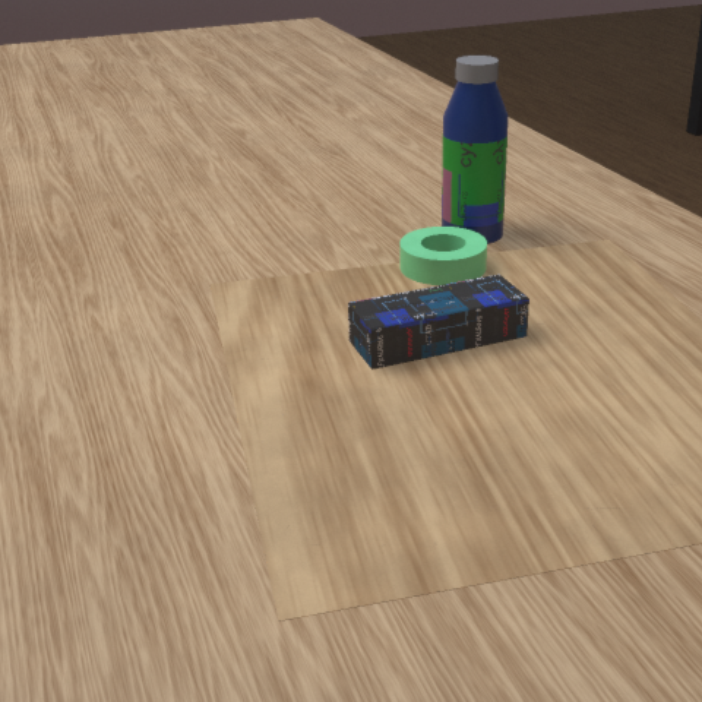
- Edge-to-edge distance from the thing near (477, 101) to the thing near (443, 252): 0.6 inches
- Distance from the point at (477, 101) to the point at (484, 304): 7.2 inches
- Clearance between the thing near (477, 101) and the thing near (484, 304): 4.4 inches
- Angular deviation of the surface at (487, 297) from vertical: 89 deg
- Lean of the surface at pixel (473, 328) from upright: 0 deg
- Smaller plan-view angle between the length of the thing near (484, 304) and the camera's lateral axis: 20 deg
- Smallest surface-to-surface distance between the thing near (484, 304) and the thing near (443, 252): 1.9 inches
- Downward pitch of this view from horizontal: 29 deg
